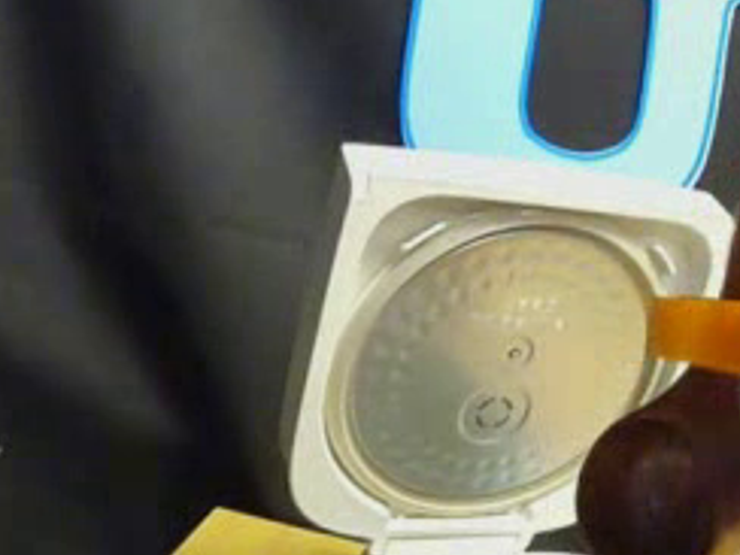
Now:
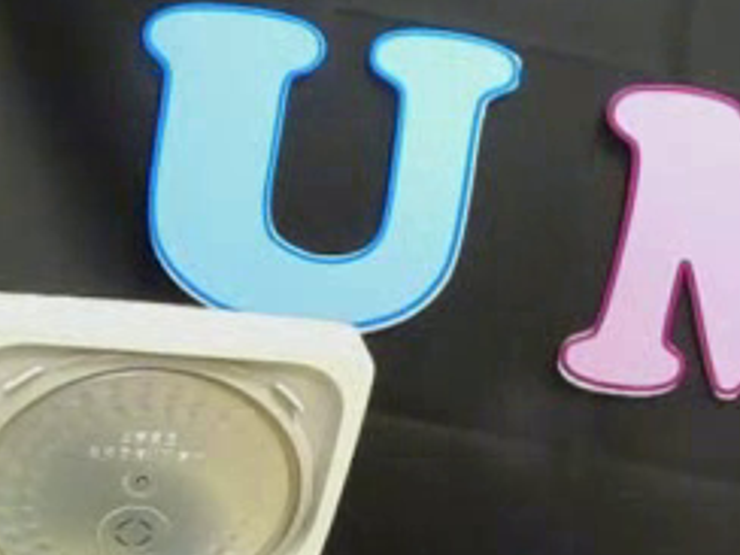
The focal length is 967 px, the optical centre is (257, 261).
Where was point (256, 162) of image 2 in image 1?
[513, 57]
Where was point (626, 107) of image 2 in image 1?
out of view
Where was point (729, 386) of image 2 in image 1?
out of view
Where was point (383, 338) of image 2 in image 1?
hidden
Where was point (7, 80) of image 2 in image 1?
out of view
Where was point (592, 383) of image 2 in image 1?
out of view
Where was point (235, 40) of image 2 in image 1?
out of view
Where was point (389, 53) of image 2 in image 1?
out of view
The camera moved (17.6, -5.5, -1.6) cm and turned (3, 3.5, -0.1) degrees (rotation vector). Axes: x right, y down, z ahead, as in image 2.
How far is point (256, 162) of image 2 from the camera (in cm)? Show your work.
Match in image 1: (513, 57)
Lens distortion: too large to triangulate
Estimated depth ~ 83.9 cm
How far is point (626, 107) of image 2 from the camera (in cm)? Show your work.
Match in image 1: out of view, so can't triangulate
Estimated depth ~ 77.4 cm
